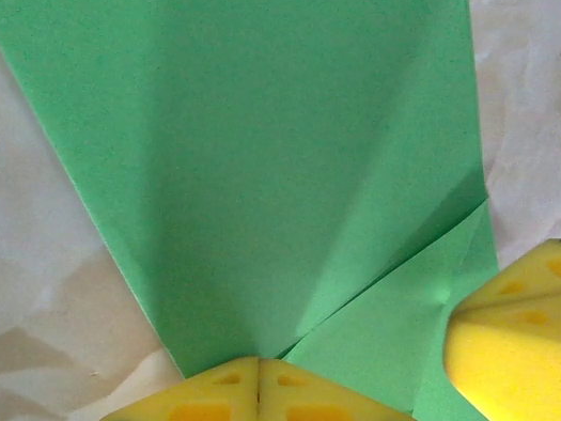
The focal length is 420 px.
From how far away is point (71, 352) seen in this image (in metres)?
0.07

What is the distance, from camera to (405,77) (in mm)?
98

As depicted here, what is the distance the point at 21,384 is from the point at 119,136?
44mm

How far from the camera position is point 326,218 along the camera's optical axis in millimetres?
94

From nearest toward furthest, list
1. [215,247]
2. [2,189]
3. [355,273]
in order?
[2,189] → [215,247] → [355,273]

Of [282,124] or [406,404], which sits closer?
[282,124]

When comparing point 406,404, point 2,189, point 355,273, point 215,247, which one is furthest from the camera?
point 406,404

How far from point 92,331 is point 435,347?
103mm

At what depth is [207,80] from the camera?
0.07 m

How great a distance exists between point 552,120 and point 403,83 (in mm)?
70

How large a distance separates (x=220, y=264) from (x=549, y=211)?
0.413 feet

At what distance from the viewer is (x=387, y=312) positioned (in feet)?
0.37

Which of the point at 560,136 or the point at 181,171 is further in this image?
the point at 560,136

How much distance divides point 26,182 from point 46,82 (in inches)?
0.58

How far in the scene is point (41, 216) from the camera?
6.2 centimetres

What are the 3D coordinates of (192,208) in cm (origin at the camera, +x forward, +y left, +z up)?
(7.6, 1.6, 0.0)

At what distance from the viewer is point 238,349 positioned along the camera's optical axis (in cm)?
8.8

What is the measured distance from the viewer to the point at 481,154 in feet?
0.40

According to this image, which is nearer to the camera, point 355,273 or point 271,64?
point 271,64

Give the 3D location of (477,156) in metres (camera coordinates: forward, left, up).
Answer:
(0.120, -0.054, 0.015)

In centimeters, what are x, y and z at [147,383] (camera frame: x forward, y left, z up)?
(7.8, 2.6, -3.3)

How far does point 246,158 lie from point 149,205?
20 mm

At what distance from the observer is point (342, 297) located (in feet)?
0.34
